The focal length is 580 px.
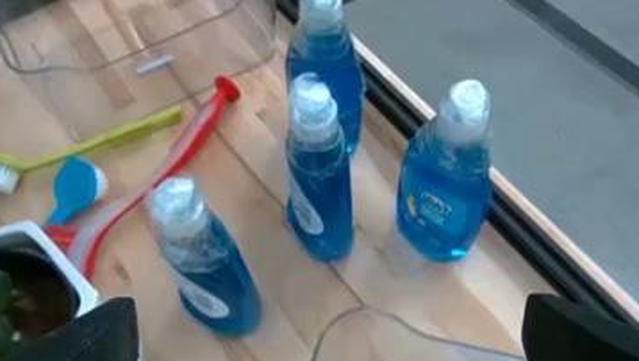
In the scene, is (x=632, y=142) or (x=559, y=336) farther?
(x=632, y=142)

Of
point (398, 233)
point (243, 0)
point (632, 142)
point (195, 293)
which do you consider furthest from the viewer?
point (632, 142)

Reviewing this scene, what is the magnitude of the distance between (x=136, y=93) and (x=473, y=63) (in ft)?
4.541

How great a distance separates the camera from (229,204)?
508mm

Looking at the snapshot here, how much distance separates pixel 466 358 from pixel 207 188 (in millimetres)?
260

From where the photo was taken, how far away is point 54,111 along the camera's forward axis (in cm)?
53.8

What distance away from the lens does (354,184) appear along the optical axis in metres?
0.517

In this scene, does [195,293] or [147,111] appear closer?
[195,293]

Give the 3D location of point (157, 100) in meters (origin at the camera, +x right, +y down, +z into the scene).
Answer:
(-0.159, -0.077, 0.572)

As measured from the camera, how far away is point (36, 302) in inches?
12.76

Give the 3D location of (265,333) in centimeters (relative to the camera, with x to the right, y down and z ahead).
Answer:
(-4.2, 11.8, 44.0)

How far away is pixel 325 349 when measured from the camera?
431mm

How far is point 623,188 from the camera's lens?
1488mm

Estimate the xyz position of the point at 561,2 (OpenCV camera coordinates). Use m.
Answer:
(0.755, -0.552, 1.900)

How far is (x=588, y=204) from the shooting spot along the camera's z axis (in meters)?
1.463

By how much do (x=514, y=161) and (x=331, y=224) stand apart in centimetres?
122.8

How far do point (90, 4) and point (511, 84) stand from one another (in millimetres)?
1312

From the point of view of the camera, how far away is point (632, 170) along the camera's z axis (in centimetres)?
152.0

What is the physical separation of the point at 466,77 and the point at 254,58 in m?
1.241

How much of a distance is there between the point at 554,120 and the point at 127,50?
1305 millimetres

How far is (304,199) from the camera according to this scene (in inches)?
16.36

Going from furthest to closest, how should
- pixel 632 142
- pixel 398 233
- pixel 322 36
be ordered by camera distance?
pixel 632 142 > pixel 398 233 > pixel 322 36

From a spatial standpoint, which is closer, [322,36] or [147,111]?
[322,36]
